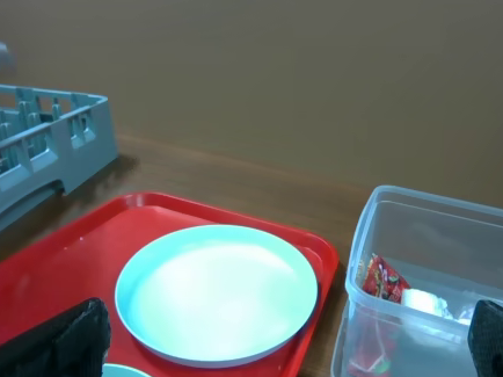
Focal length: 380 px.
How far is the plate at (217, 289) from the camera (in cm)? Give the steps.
Physical size ≈ 18.3 cm
Edge pixels: (116, 296), (316, 296)
Apparent size = 316 - 116 = 200 px
Distance = focal length · physical size / apparent size = 380 · 18.3 / 200 = 34.8 cm
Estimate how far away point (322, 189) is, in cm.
60.4
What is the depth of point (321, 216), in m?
0.524
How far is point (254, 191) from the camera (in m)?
0.571
